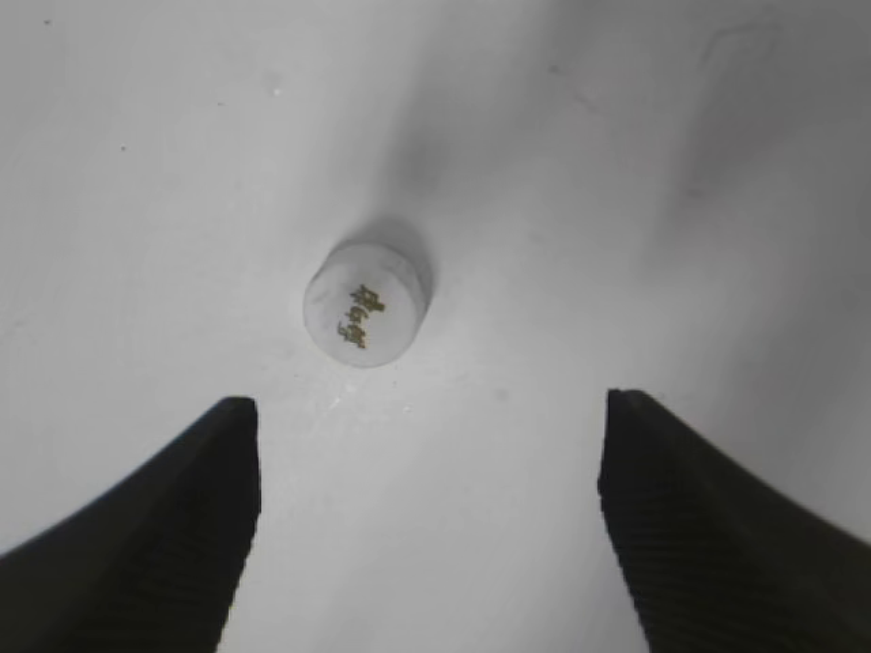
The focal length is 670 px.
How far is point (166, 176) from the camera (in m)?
0.174
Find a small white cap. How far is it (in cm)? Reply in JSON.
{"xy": [364, 306], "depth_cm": 16.2}
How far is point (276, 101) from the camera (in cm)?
16.3
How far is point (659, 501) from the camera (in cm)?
9.5
